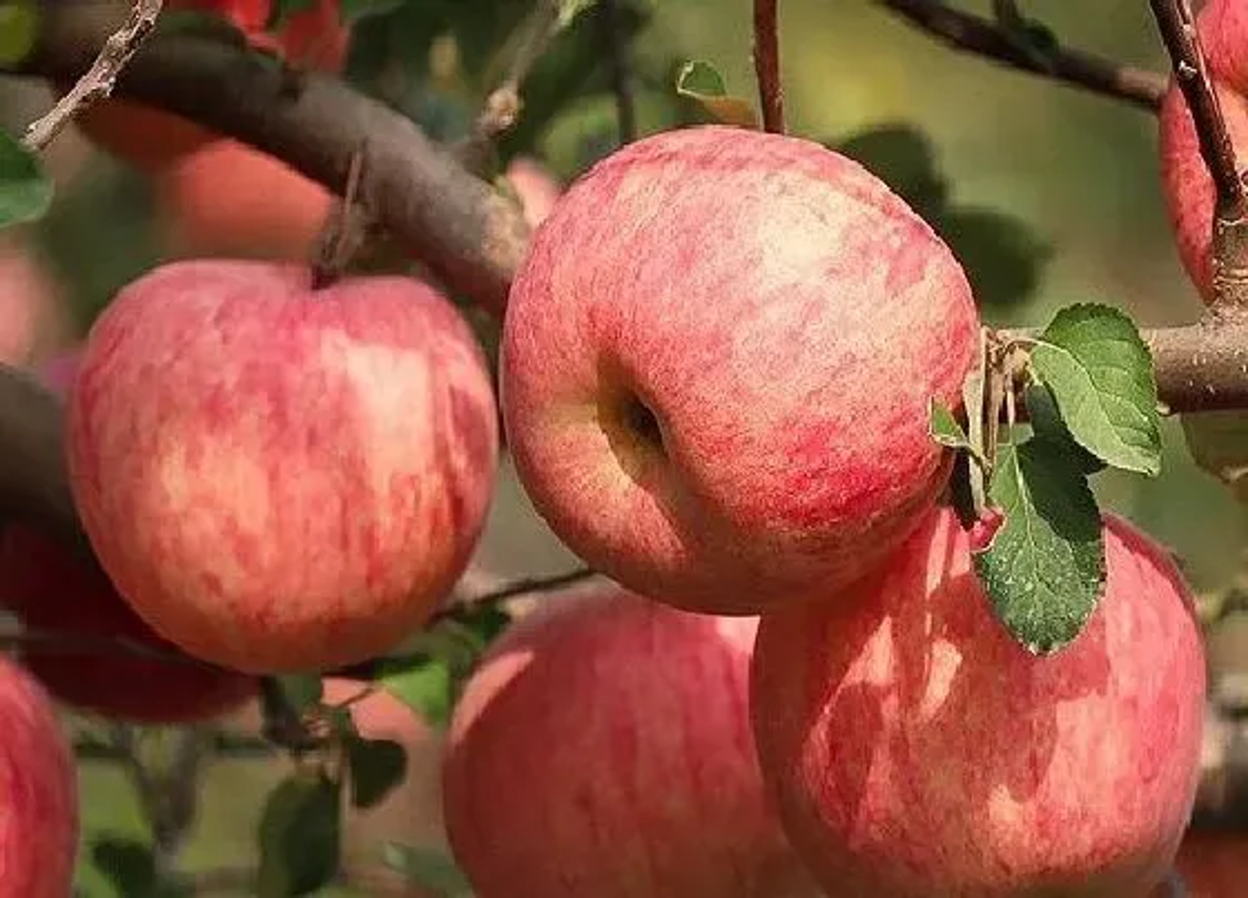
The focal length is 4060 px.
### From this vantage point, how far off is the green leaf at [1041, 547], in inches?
Maybe 27.1 in.

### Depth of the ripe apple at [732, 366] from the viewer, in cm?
Approximately 68.3 cm.

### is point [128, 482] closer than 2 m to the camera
yes

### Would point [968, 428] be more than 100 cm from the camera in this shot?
no

